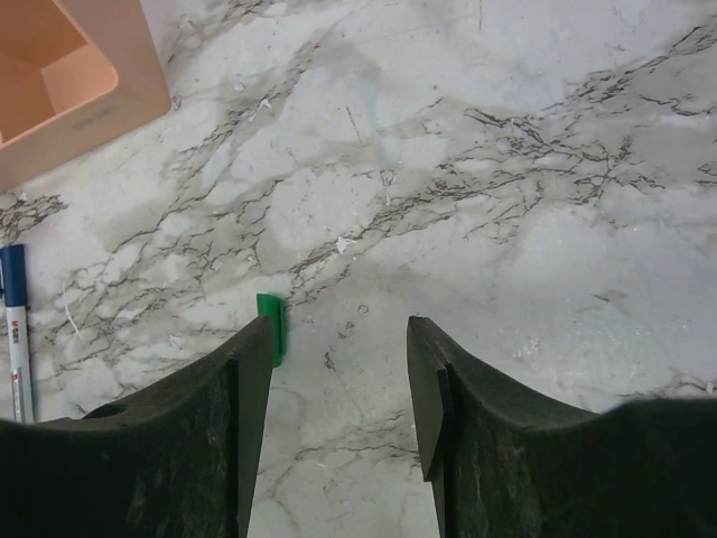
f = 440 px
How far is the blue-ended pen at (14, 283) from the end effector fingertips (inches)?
10.3
